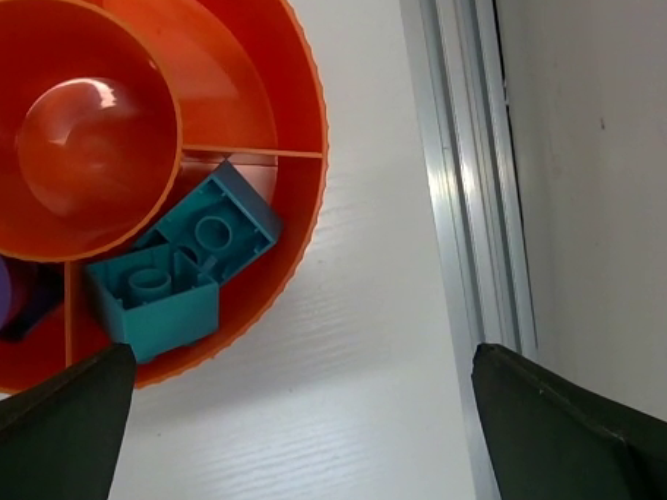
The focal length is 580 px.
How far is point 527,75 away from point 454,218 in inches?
3.40

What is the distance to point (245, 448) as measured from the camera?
0.273m

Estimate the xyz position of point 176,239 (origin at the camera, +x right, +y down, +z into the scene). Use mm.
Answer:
(-54, -4, 195)

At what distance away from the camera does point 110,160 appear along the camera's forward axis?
8.70 inches

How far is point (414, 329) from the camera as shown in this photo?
29.1 centimetres

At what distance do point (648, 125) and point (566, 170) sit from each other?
6.0 cm

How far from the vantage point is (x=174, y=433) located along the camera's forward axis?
0.263m

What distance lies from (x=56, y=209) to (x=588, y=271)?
0.255 m

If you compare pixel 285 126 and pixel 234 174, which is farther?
pixel 285 126

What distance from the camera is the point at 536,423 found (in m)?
0.108

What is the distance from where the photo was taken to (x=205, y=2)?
21.5 cm

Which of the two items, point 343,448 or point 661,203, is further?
point 343,448

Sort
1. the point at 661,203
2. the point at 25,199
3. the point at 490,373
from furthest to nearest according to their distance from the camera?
the point at 661,203 > the point at 25,199 > the point at 490,373

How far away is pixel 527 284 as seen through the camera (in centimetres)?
34.0

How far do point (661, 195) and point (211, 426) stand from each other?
0.223 meters

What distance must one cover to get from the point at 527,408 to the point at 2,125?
0.187 metres

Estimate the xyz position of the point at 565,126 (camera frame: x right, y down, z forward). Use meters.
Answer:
(0.116, -0.062, 0.294)

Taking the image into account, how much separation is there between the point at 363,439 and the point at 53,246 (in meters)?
0.191

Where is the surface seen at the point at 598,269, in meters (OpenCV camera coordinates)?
(0.134, 0.010, 0.295)

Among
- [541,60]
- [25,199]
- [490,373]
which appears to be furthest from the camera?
[541,60]

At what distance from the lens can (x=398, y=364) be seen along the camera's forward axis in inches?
11.42

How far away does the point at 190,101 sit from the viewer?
22.8 cm

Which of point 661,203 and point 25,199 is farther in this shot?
point 661,203
